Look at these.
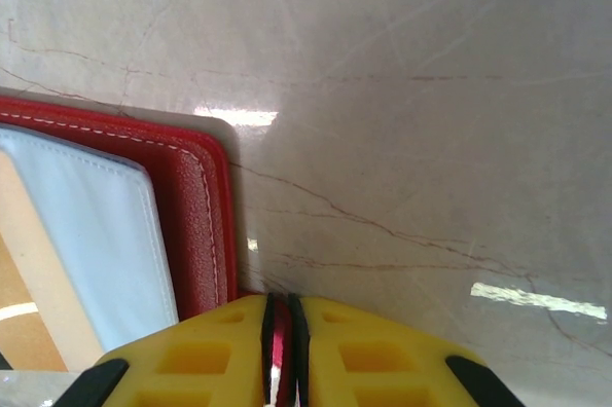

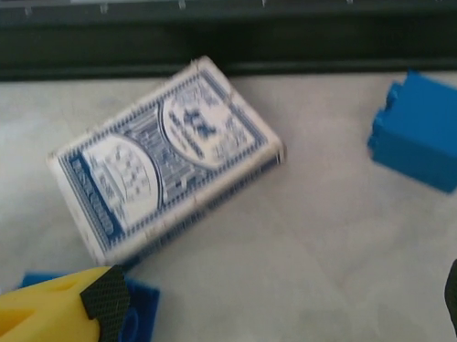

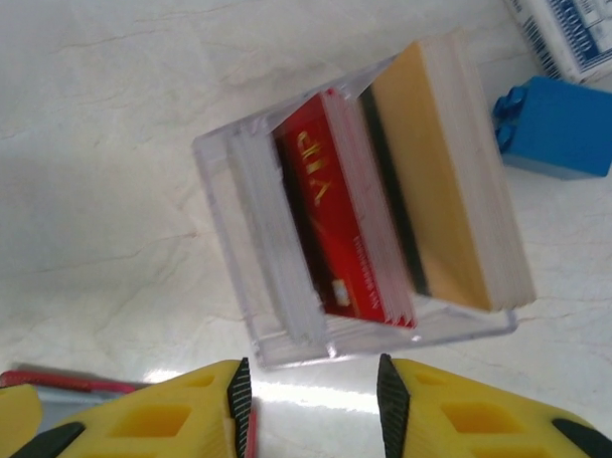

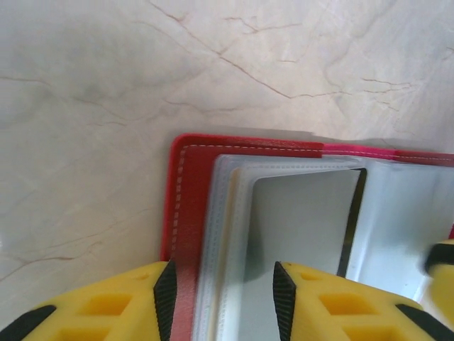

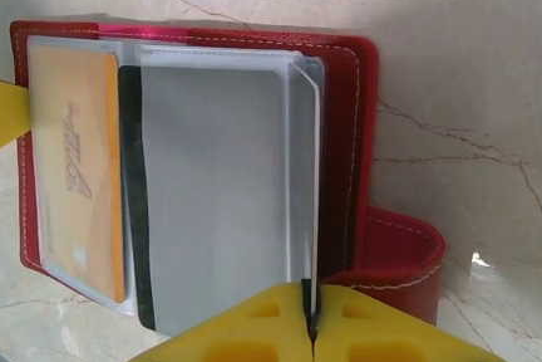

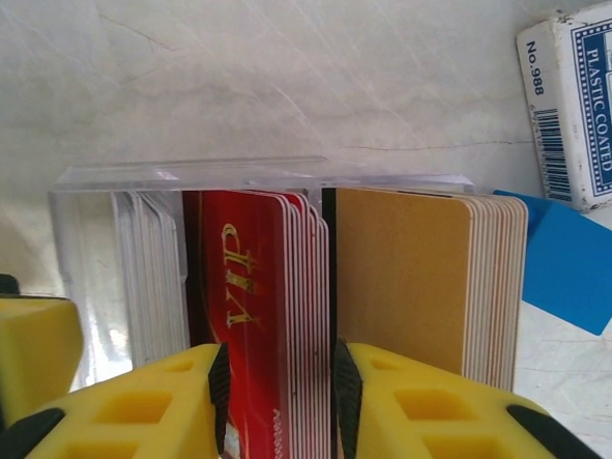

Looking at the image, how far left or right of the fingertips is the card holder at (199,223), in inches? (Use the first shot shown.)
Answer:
To line the gripper up with the card holder at (199,223), it needs to move 0.7 in to the left.
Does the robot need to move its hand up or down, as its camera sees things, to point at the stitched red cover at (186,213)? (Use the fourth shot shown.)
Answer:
In the gripper's camera frame, the direction toward the stitched red cover at (186,213) is up.
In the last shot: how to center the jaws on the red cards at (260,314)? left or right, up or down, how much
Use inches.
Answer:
Getting the TCP in line with the red cards at (260,314) takes 0.2 in to the left and 0.4 in up.
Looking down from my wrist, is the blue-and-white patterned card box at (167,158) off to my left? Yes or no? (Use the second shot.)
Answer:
yes
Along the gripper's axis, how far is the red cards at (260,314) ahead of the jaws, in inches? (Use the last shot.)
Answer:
The along-axis distance from the fingertips to the red cards at (260,314) works out to 0.2 in.
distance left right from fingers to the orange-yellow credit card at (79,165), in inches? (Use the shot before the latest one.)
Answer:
Lining my fingers up with the orange-yellow credit card at (79,165) takes a sideways move of 3.2 in to the left.
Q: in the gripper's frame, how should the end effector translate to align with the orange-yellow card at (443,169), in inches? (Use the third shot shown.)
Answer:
Along its own axes, the gripper should go toward the orange-yellow card at (443,169) by 1.5 in to the right and 1.4 in up.
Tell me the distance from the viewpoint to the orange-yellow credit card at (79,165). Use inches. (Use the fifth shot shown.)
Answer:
The scene depth at the orange-yellow credit card at (79,165) is 6.7 in.
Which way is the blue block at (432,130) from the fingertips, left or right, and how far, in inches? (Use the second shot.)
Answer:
With respect to the gripper tips, the lateral displacement of the blue block at (432,130) is 2.3 in to the right.
